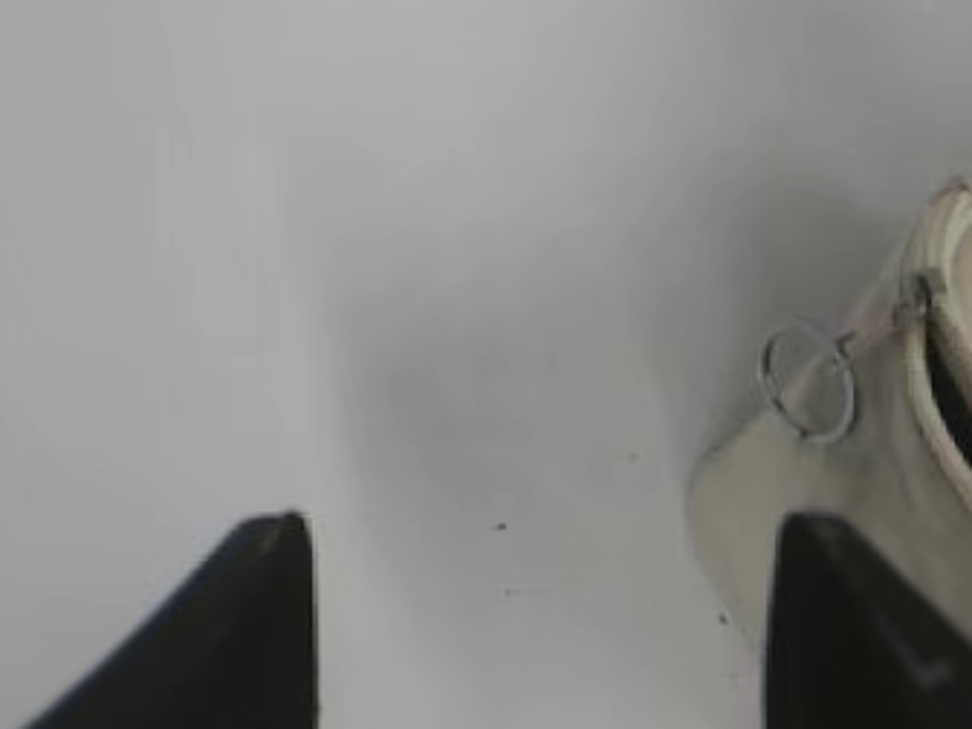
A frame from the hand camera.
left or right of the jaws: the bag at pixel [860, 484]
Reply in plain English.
With respect to the fingers, the bag at pixel [860, 484] is located on the right.
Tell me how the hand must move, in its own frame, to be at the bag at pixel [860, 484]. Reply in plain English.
The fingertips will meet the bag at pixel [860, 484] after a gripper-frame move of 7.5 cm to the right, 9.3 cm down and 18.2 cm forward.
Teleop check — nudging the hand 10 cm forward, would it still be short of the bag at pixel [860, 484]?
Yep.
